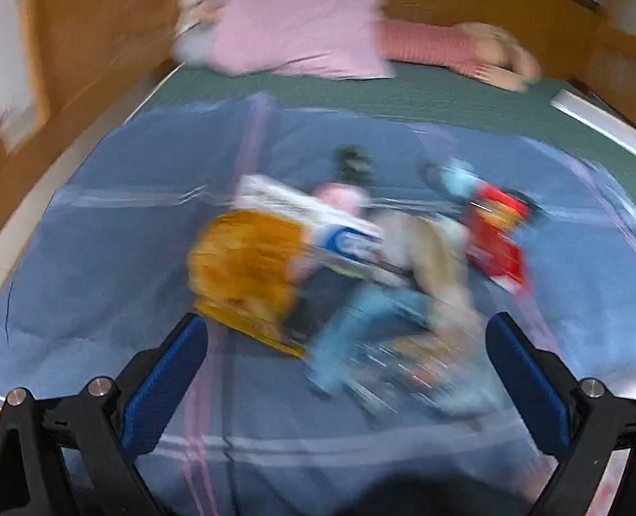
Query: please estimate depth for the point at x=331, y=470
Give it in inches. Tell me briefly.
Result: Estimated at 9 inches.
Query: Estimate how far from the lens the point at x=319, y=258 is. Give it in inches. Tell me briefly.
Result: 13 inches or so.
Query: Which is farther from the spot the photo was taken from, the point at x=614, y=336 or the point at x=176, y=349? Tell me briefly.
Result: The point at x=614, y=336 is further.
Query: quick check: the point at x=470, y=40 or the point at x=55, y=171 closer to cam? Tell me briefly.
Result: That would be the point at x=55, y=171.
